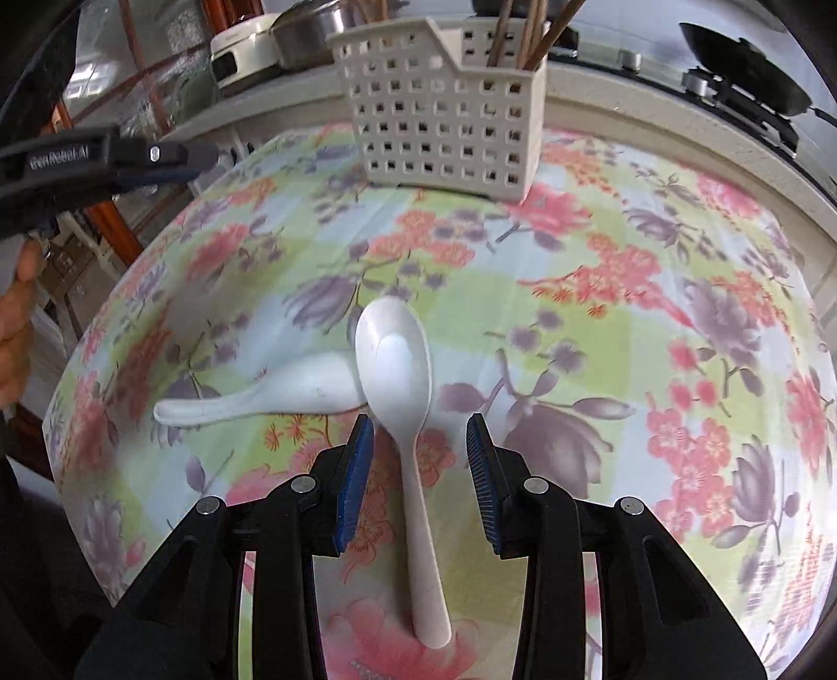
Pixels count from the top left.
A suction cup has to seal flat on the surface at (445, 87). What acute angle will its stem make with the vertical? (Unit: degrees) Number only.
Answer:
88
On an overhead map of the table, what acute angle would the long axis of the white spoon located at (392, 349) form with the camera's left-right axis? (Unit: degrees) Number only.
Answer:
87
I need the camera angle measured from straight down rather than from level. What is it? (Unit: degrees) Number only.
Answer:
35
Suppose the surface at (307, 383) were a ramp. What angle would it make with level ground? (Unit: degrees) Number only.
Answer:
20
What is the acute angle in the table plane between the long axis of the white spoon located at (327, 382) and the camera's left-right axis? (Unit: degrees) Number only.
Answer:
6
